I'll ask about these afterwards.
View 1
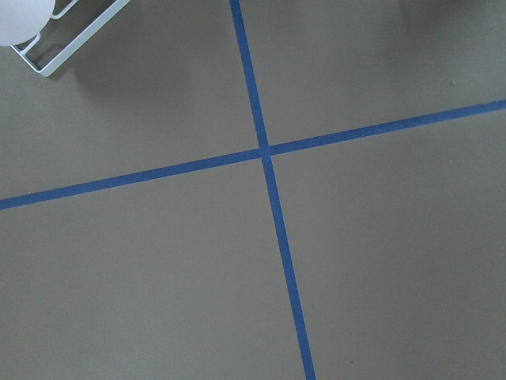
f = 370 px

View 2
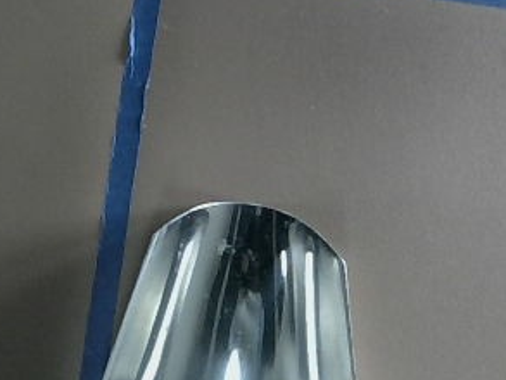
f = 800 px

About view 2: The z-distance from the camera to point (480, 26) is 30.4 centimeters.
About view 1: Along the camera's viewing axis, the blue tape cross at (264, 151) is 37.8 centimeters out.
